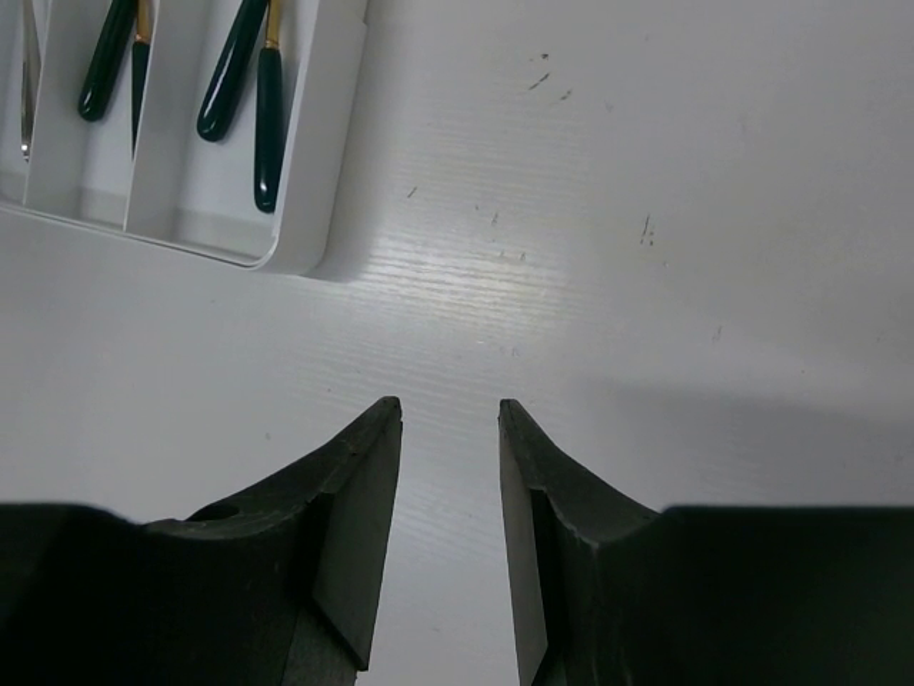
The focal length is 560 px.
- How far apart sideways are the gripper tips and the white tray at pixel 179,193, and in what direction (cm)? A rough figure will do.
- About 16 centimeters to the left.
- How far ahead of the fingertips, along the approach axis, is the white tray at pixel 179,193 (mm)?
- Still 191 millimeters.
